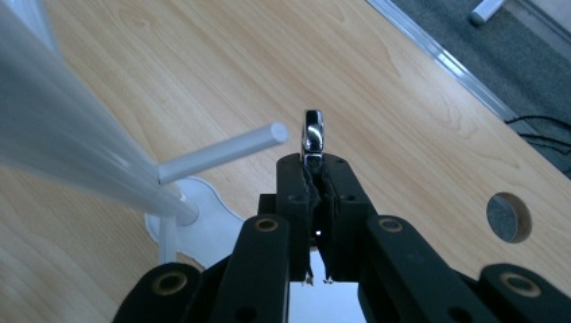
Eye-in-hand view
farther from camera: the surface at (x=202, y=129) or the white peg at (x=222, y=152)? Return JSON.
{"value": "surface at (x=202, y=129)"}
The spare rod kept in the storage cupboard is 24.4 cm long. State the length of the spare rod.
The spare rod is 24.4 cm long.
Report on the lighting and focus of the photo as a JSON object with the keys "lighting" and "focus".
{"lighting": "fairly dim and soft", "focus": "slightly soft but mostly clear"}
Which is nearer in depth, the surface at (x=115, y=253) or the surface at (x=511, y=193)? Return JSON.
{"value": "surface at (x=115, y=253)"}
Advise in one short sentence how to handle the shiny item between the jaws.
Keep a steady, gentle grip on it so that it doesn't slip or get scratched.
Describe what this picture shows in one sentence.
A black gripper holds a shiny metallic object above a light wood-grain surface, beside a white stand with a peg sticking out of it.
